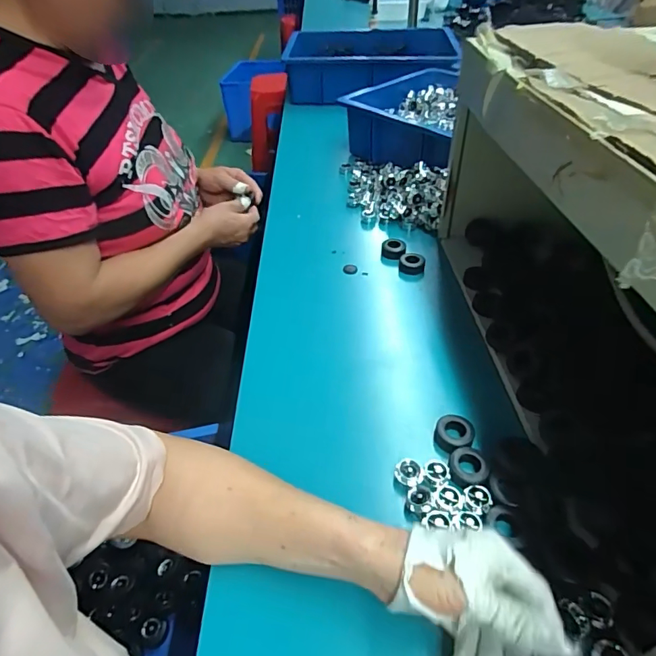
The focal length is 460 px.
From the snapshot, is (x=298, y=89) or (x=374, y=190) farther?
(x=298, y=89)

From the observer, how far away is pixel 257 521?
35.3 cm

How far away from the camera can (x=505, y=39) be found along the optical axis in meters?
0.51

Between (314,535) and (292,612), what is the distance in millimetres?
101

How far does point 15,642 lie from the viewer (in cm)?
23.2

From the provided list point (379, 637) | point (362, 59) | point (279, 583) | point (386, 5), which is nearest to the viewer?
point (379, 637)

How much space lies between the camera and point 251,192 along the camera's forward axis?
2.674 feet

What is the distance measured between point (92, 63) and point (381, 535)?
2.177 ft

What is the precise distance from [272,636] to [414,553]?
0.17 metres

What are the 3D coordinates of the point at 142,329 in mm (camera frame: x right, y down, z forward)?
(-307, 3, 768)

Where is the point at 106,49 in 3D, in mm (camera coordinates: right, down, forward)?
(-284, -358, 597)

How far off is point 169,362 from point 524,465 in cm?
64.7

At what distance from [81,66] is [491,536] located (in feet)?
2.32

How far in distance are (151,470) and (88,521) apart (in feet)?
0.18

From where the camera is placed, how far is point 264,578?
40.6 cm

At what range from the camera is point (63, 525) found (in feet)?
0.93

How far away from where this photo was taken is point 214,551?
36.6cm

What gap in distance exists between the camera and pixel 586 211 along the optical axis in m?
0.33

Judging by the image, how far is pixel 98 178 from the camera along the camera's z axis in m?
0.60

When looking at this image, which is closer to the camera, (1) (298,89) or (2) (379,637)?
(2) (379,637)

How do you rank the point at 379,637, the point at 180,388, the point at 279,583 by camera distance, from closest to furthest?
the point at 379,637 → the point at 279,583 → the point at 180,388

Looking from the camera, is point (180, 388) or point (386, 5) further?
point (386, 5)

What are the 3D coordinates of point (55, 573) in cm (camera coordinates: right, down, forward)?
(-16.6, 15.0, 28.4)
